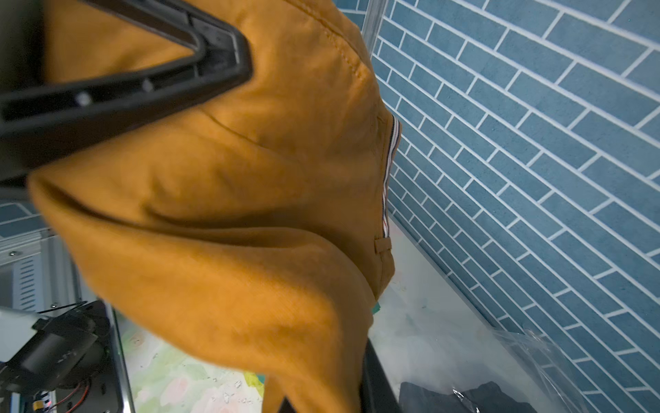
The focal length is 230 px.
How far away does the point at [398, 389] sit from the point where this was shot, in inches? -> 19.4
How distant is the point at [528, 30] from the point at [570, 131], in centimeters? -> 18.6
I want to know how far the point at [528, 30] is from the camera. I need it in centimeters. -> 41.8
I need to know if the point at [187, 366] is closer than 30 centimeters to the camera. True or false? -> false
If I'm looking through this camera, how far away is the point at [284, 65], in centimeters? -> 7.8
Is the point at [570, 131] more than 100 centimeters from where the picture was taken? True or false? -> false
